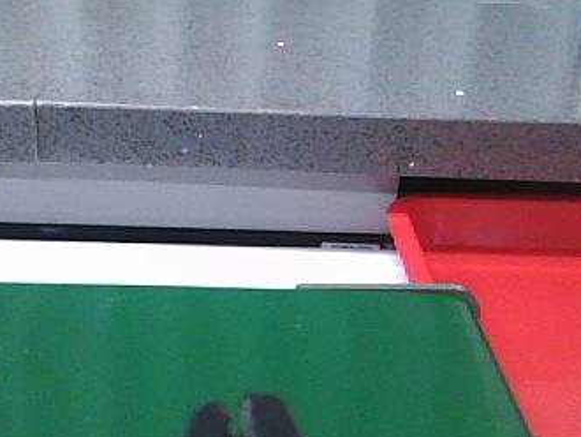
Along the camera's viewing axis, the spot at x=90, y=222 is 56.5 centimeters out.
As far as I can tell, the spot at x=201, y=203 is 56.0 centimeters from the camera.
The estimated distance from the spot at x=90, y=222 to the spot at x=205, y=268 is 8.9 centimeters.
A straight line from the spot at x=409, y=131 to the spot at x=441, y=321 would be 18.6 centimeters long.
Straight-line distance, the spot at x=448, y=127 to the spot at x=446, y=161: 2.2 centimeters.
The range from the camera to the spot at x=448, y=127 is 52.0 centimeters.
The distance from the camera to the spot at x=446, y=161 comes out to 53.0 centimeters.
